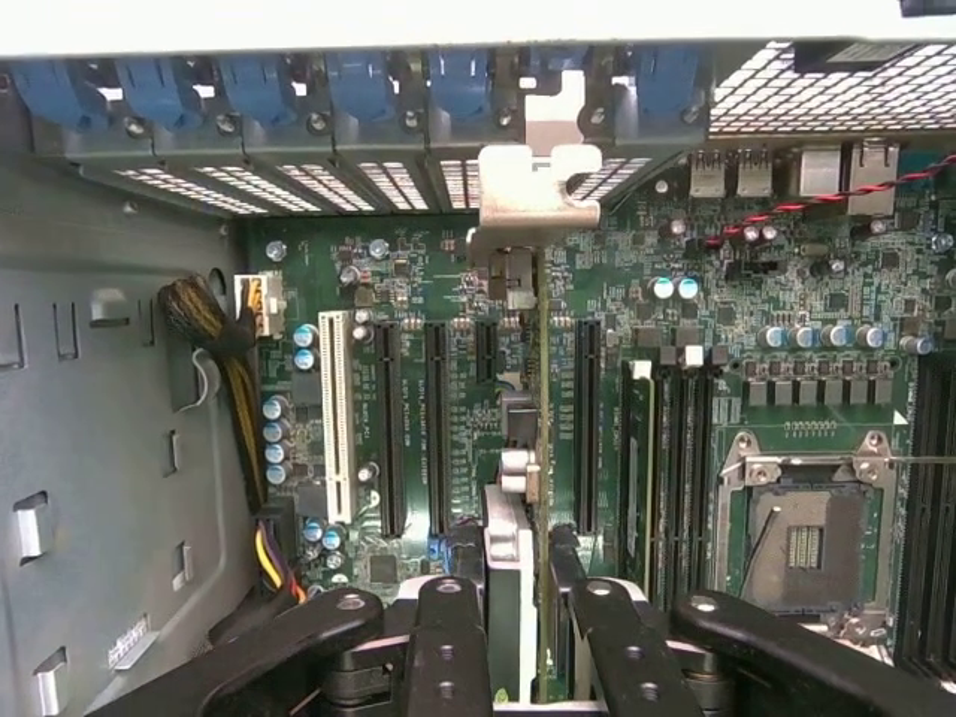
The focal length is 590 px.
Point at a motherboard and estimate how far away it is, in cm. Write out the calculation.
Pixel: (735, 380)
Endpoints: (262, 385), (918, 415)
Span in the image = sqrt((918 - 262)^2 + (415 - 385)^2) = 657 px
True span ≈ 27.6 cm
Distance = focal length * true span / span in the image = 590 * 27.6 / 657 = 24.8 cm
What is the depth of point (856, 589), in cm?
25.3
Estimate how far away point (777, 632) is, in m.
0.09
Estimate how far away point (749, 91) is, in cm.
15.7
